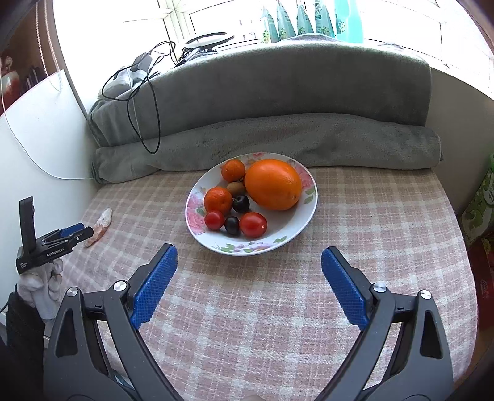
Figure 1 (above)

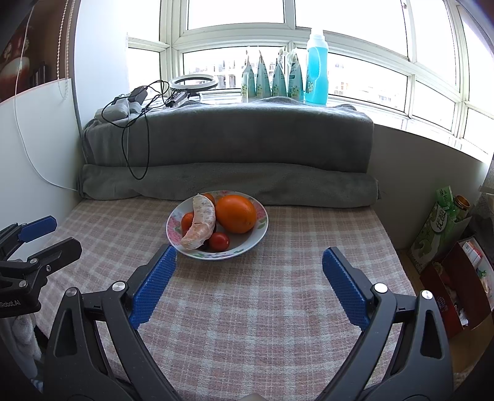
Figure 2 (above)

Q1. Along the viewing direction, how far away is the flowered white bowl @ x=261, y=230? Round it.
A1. 31 cm

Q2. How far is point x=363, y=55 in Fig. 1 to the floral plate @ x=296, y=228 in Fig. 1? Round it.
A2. 28 cm

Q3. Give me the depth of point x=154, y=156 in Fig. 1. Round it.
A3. 37 cm

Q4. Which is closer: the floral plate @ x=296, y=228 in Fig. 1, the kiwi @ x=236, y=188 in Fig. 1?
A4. the floral plate

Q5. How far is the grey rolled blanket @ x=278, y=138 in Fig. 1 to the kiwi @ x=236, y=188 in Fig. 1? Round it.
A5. 11 cm

